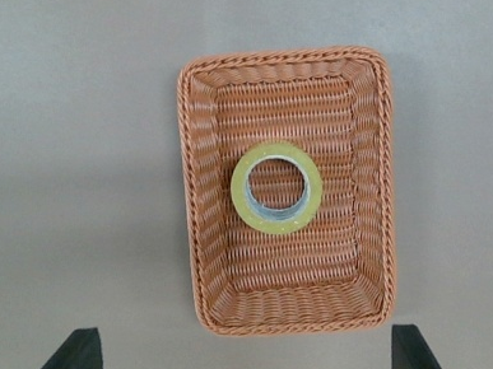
- Name the wider object in real life: the basket located at column 322, row 278 or the tape.
[A] the basket [B] the tape
- A
- Take the basket located at column 322, row 278 as the reference point: in the frame, is the tape up or down from it?
[A] down [B] up
- B
